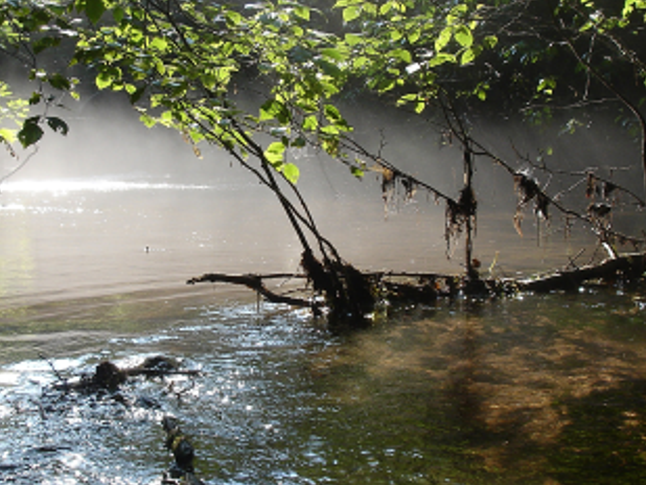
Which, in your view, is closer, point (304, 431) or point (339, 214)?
point (304, 431)

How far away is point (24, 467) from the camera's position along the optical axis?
13.0ft

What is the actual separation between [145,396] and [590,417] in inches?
110

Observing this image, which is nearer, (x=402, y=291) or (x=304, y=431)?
(x=304, y=431)

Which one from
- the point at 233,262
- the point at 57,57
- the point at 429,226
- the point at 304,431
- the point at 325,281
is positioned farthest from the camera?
the point at 57,57

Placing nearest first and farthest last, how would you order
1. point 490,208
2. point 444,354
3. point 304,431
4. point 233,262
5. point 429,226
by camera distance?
point 304,431, point 444,354, point 233,262, point 429,226, point 490,208

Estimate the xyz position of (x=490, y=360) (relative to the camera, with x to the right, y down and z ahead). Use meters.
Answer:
(1.29, 0.91, 6.21)

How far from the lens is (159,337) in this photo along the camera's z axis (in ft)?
22.5

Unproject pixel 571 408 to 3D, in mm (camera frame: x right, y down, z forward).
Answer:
(1557, 1038, 5058)

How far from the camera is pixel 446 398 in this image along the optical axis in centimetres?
528

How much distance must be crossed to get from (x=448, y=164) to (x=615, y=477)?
70.6ft

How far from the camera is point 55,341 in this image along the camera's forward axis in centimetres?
650

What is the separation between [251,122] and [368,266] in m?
5.77

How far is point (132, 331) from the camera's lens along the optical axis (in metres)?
7.03

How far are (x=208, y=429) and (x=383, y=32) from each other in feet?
12.3

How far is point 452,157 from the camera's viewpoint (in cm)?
2441

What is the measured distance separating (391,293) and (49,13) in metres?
5.31

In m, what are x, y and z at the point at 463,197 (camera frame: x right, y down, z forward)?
(1.46, -0.48, 8.26)

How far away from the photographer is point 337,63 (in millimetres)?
4224

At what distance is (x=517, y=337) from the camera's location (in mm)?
6928

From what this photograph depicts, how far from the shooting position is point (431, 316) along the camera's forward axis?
7864 mm

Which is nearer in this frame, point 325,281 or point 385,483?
point 385,483

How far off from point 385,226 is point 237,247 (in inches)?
151
